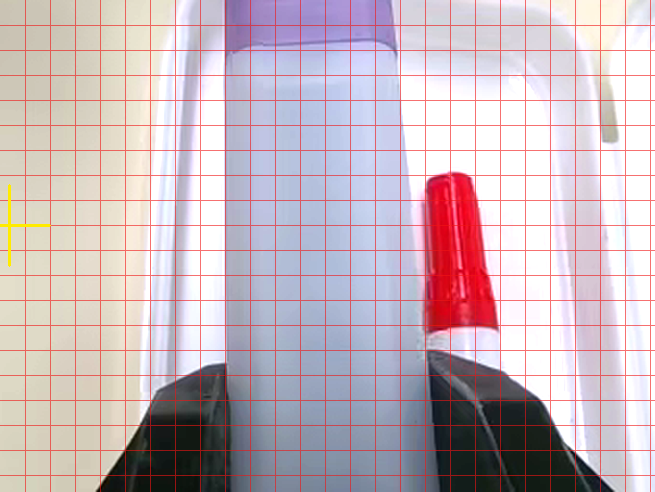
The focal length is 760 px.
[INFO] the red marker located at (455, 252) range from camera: 15.0 centimeters
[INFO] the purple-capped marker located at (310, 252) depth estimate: 9.5 centimeters
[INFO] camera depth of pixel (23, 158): 14.5 centimeters
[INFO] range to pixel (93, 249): 14.3 centimeters
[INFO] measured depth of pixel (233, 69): 10.6 centimeters
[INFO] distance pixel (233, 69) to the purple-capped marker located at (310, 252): 3.0 centimeters
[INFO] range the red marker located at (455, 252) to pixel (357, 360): 6.5 centimeters
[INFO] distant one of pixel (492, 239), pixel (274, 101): pixel (492, 239)
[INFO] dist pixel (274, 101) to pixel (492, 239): 7.7 centimeters
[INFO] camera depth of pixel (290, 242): 9.5 centimeters
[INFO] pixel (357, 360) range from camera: 9.0 centimeters
